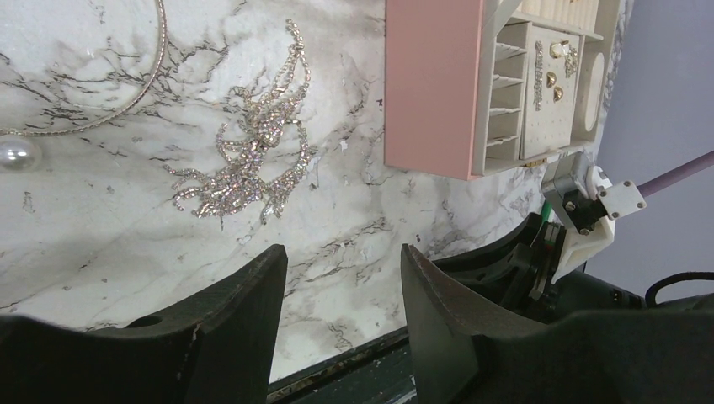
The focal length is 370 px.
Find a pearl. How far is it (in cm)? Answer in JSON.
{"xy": [21, 153], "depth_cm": 14.7}
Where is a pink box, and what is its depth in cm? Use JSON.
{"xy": [429, 82], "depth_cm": 24.4}
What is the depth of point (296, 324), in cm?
27.1
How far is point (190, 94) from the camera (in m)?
0.187
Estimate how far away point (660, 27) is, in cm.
62.6
